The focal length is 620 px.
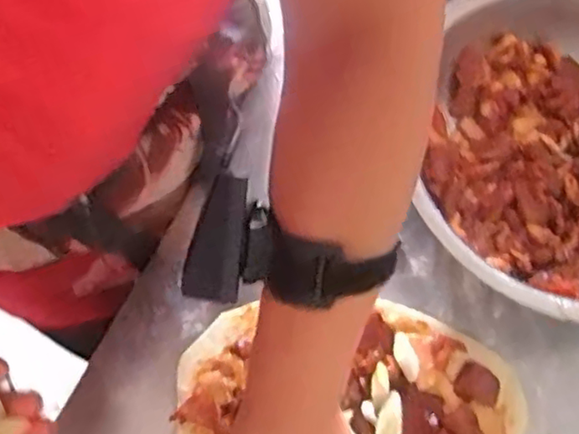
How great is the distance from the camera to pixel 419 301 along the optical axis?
502 millimetres

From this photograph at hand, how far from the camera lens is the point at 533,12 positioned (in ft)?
1.631

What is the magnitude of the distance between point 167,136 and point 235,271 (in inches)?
5.30

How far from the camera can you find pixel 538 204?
19.13 inches

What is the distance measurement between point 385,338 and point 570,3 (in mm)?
294

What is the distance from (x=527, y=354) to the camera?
475 millimetres

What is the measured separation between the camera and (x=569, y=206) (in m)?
0.494

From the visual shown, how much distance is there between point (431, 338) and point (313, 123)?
23.8 cm

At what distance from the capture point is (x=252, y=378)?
1.147 ft

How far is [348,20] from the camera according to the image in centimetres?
26.6

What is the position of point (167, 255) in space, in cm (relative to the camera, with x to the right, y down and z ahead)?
(-9.6, 3.0, 49.8)

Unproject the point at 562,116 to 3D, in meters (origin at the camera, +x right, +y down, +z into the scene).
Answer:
(0.240, -0.089, 0.536)

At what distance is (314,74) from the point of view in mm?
290

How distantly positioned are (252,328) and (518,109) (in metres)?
0.294

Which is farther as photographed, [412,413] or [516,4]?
[516,4]

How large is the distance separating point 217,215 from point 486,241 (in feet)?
0.809

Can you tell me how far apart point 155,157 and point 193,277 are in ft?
0.397

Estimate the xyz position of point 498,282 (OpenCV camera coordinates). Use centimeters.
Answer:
(14.1, 4.4, 41.6)

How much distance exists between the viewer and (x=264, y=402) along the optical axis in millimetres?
345
